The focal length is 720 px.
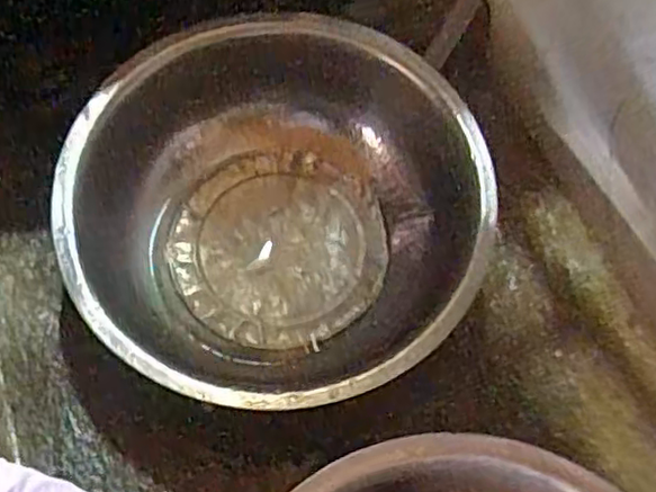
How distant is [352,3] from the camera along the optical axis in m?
0.878

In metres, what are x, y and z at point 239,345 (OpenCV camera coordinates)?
(-0.095, 0.106, 0.764)

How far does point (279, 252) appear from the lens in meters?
0.798

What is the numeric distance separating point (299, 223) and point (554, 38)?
32.1cm

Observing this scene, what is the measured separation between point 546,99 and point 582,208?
13.2cm

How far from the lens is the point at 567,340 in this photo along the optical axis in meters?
0.768

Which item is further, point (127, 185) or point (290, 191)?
point (290, 191)

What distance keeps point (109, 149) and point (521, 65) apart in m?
0.444

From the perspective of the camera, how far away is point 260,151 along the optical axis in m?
0.850

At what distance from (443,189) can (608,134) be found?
0.170 m

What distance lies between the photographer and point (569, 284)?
0.797m

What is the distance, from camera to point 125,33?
846mm

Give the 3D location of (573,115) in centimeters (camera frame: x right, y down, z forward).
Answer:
(25.4, -13.4, 77.6)

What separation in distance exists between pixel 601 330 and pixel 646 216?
0.128 meters

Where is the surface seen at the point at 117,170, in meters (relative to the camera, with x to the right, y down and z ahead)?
(-0.222, -0.079, 0.766)

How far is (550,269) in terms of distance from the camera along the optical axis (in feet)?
2.639

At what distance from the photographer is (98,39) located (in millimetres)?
841

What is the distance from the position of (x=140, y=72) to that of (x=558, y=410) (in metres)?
0.554

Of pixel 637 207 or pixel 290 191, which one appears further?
pixel 290 191

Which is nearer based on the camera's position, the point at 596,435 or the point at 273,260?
the point at 596,435

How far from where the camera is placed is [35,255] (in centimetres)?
79.1
